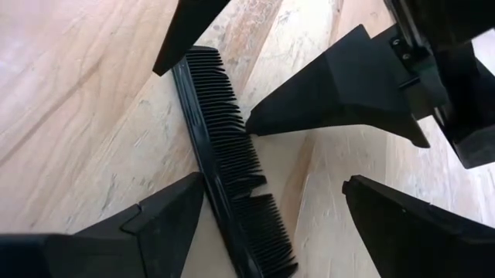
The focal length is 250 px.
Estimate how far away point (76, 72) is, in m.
0.11
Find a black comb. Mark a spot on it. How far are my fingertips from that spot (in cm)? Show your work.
Where the fingertips would meet: pixel (274, 182), depth ≈ 10.9 cm
Black comb: pixel (250, 223), depth ≈ 10.3 cm
Ahead = object depth - fingertip depth = 10.3 - 10.9 = -0.6 cm
Right of the fingertips ≈ -1.0 cm
Down from the fingertips ≈ 1.6 cm
Distance = √(ahead² + right² + down²) = √((-0.6)² + (-1.0)² + 1.6²) = 2.0 cm
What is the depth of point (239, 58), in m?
0.14
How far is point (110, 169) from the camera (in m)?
0.10
